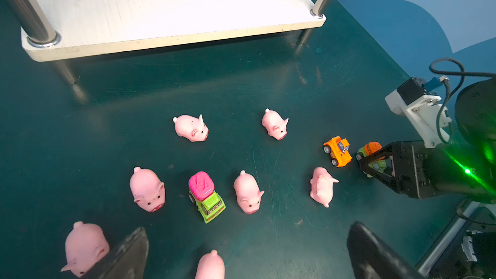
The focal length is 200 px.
If each half of the frame held a separate inventory, which half's inventory, left or right, would be missing the pink pig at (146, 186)? Answer: Right.
Moving the orange car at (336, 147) and the pink pig only sideways so that one eclipses the other as seen from the camera, which gets eclipsed, the orange car or the pink pig? Answer: The orange car.
If you removed whichever of the pink pig or the orange car is further right in the image, which would remain? Answer: The pink pig.
Suppose the image is mirrored across its horizontal midline. Is the orange car then right or left of centre? Answer: Right.
